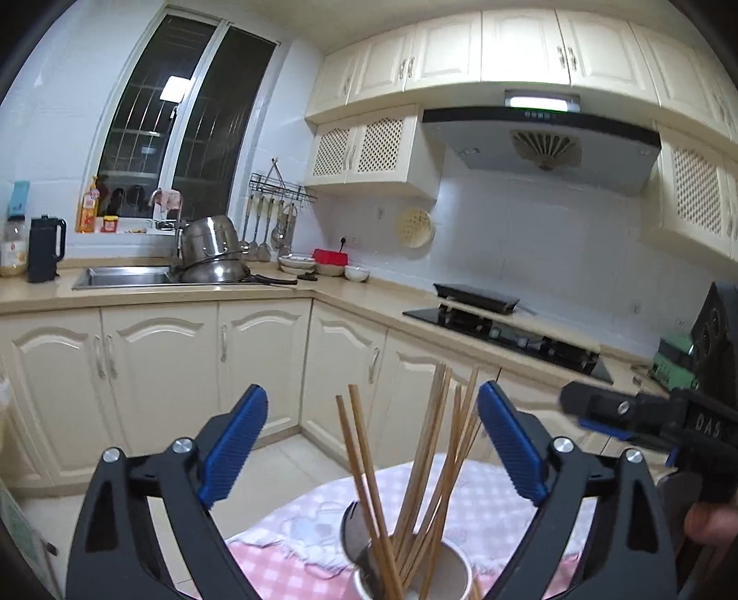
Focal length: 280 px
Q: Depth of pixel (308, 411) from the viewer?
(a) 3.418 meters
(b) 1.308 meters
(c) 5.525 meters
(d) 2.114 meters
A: b
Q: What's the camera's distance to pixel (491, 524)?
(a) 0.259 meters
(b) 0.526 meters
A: a
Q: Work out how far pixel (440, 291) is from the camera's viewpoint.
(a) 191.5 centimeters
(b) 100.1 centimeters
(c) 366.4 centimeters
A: b
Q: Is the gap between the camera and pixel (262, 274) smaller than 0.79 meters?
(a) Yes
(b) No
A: b
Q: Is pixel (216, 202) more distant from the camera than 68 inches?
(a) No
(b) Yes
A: a
